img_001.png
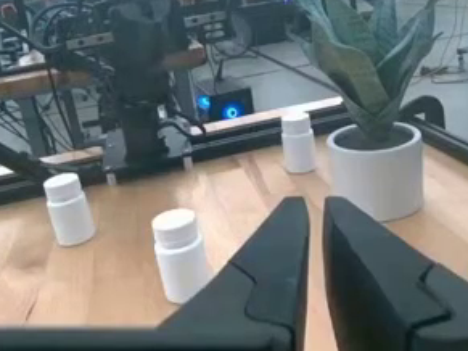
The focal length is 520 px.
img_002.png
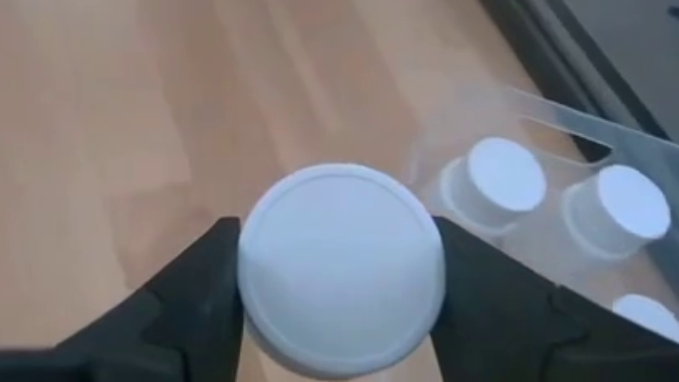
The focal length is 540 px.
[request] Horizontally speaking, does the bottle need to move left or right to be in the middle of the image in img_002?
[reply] left
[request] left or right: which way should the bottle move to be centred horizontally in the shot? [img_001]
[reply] right
